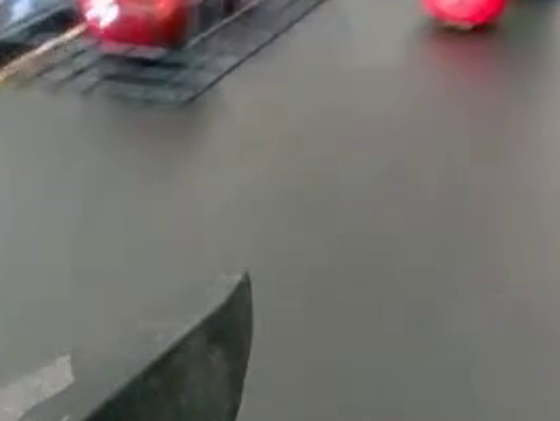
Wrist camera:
[request] Point <132, 5> or point <1, 403>: which one is farther away from the camera?
[reply] point <132, 5>
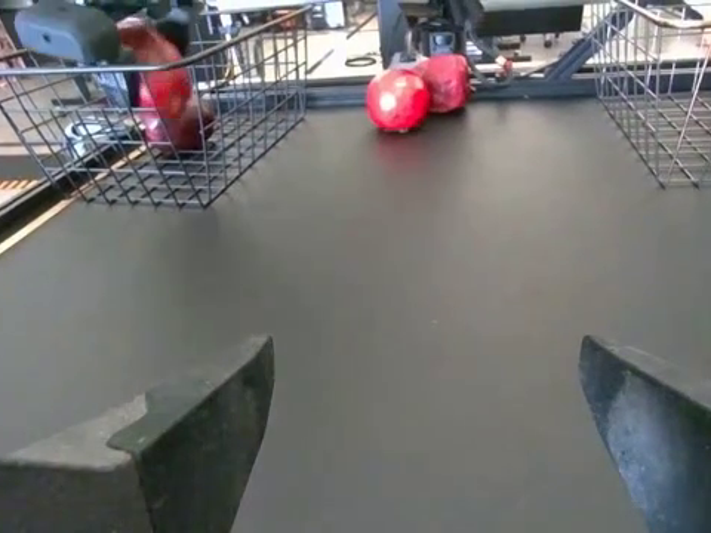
[request] Point <274, 433> or point <9, 410>: which one is farther away from the camera?
[reply] point <9, 410>
